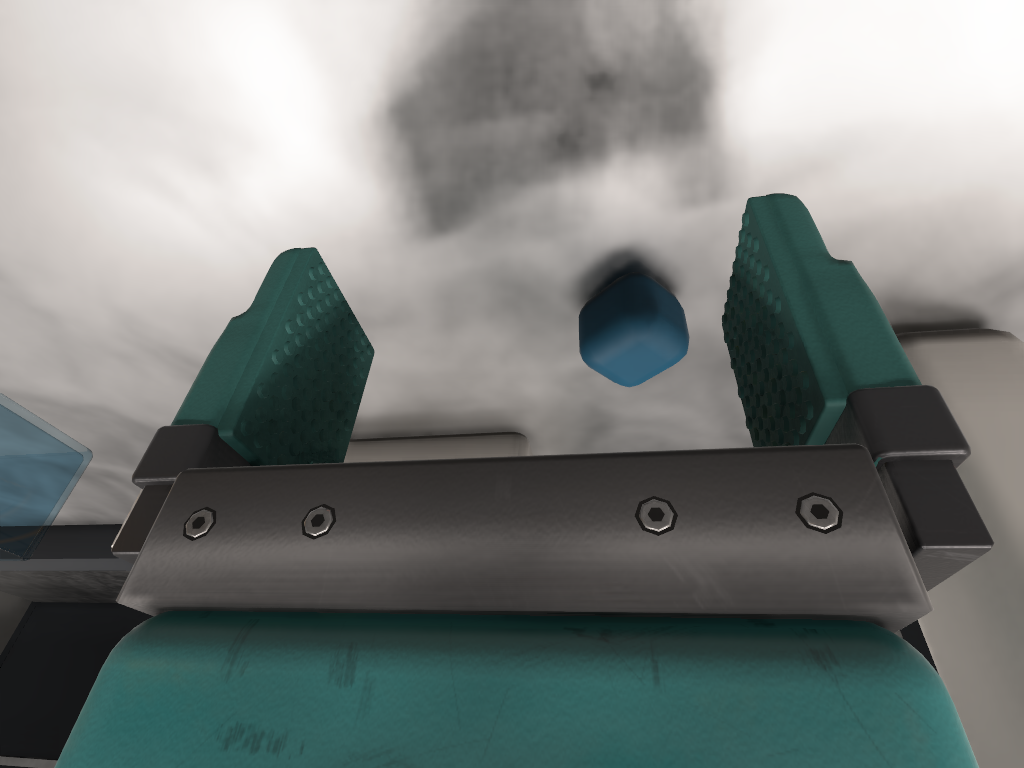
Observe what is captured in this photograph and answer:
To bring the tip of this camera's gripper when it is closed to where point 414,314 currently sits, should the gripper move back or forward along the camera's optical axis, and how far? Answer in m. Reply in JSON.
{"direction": "forward", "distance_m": 0.060}

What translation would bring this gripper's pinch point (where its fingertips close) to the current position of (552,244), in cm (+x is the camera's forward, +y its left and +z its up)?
(3.2, -0.8, 1.9)

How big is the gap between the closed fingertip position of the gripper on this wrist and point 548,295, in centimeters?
5.0

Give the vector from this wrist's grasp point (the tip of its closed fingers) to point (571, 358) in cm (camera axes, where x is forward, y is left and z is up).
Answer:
(7.5, -1.9, -1.4)

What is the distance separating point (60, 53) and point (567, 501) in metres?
0.160

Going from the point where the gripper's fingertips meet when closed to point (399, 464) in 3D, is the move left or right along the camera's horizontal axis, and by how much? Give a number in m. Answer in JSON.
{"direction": "left", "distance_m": 0.020}

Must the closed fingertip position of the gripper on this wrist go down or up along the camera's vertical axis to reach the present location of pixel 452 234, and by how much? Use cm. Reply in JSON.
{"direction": "up", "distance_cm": 2.2}

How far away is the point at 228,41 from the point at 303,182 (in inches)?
1.42

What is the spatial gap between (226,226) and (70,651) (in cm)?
370.1

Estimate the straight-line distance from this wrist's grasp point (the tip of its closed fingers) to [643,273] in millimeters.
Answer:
56

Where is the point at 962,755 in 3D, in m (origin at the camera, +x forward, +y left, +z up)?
(0.045, -0.039, -0.032)

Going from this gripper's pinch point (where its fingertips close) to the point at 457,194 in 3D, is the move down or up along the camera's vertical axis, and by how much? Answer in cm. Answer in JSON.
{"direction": "up", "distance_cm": 3.0}

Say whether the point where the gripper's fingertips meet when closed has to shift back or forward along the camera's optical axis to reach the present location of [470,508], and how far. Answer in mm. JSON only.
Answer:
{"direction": "back", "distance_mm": 63}

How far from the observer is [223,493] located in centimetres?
7.4

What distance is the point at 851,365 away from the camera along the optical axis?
7.7cm

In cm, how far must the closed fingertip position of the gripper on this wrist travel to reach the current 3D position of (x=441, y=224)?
4.5

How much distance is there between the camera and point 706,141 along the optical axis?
134mm

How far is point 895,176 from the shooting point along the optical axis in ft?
0.453

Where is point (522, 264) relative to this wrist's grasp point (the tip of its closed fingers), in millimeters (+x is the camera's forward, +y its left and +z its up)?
(39, 1, 15)

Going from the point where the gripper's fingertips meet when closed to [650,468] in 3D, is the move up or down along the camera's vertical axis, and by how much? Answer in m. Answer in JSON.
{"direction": "down", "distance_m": 0.035}
